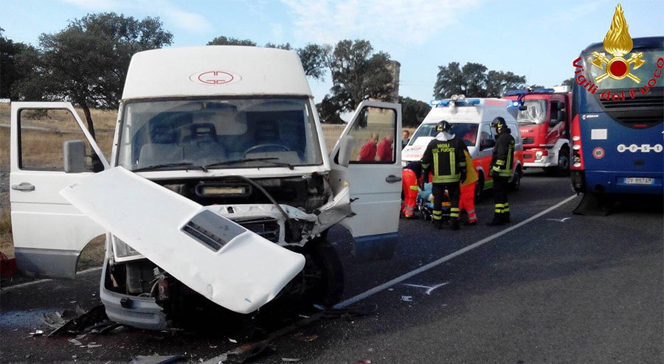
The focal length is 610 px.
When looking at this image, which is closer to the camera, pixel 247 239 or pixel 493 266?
pixel 247 239

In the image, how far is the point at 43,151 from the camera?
7.18 metres

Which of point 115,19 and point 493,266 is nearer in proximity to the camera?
point 493,266

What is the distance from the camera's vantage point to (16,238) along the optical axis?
5750mm

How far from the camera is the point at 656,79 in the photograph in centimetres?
1112

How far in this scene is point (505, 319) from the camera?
5703 mm

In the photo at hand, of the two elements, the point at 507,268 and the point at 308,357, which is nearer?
the point at 308,357

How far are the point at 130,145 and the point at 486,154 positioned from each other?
1001 centimetres

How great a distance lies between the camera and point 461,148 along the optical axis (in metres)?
10.8

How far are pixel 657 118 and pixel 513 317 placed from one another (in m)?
7.17

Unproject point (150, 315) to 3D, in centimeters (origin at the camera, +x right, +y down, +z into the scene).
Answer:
(-138, 101, 466)

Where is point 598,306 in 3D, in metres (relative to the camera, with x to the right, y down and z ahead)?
(2.66, 1.25, 6.10)

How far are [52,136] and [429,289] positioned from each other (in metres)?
8.48

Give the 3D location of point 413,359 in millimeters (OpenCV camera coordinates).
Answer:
(627, 1371, 4711)

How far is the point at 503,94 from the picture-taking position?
24453 mm

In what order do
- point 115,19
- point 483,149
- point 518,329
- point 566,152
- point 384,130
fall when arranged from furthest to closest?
point 115,19
point 566,152
point 483,149
point 384,130
point 518,329

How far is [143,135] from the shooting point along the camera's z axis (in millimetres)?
5750

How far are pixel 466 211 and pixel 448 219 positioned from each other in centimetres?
38

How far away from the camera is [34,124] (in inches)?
326

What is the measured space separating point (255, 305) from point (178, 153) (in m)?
2.06

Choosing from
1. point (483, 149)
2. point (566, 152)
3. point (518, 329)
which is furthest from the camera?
point (566, 152)

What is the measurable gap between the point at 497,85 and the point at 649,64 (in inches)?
1651

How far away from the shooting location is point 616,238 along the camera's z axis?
32.0ft
